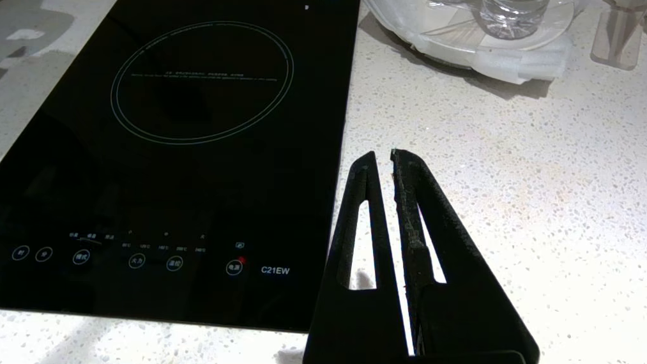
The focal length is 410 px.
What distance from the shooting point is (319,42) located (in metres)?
0.461

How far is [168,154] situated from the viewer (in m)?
0.386

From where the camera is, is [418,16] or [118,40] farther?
[118,40]

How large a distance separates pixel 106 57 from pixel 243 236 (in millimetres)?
294

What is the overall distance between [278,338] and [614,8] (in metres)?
0.529

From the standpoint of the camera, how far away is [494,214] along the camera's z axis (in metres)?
0.329

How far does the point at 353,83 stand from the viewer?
42.8cm

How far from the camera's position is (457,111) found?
395 millimetres

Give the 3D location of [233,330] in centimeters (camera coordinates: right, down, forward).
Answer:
(-6.3, 10.5, 29.6)

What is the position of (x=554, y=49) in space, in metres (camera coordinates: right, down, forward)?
(0.226, -0.130, 0.381)

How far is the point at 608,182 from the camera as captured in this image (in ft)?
1.103

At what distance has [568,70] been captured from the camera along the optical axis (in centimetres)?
41.5

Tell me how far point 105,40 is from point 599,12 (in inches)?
23.21

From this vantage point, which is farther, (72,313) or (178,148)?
(178,148)

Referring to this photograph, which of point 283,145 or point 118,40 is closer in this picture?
point 283,145

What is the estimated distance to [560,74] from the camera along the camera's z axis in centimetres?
37.0

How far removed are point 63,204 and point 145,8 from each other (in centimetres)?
28.7
